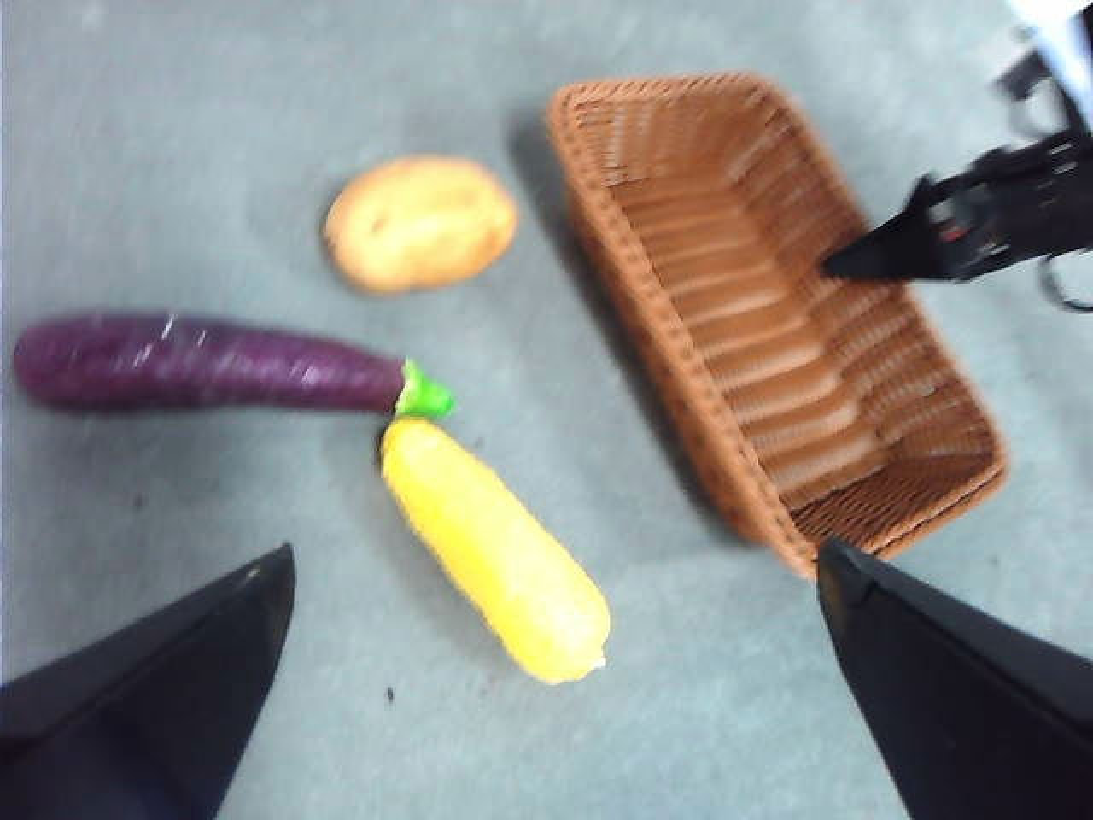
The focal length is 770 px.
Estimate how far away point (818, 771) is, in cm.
38.1
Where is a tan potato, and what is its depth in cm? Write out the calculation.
Position in the image: (422, 221)
Edge pixels: (325, 234), (516, 210)
Size in pixels = sqrt((516 - 325)**2 + (234 - 210)**2) = 193 px
Real size ~ 9.5 cm
Distance = focal length * real size / size in pixels = 770 * 9.5 / 193 = 37.9 cm
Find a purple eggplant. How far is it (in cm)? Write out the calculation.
Position in the image: (89, 359)
Edge pixels: (233, 403), (235, 325)
Size in pixels = sqrt((235 - 233)**2 + (403 - 325)**2) = 78 px
Real size ~ 3.2 cm
Distance = focal length * real size / size in pixels = 770 * 3.2 / 78 = 31.6 cm
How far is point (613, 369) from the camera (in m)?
0.439
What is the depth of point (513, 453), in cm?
38.7
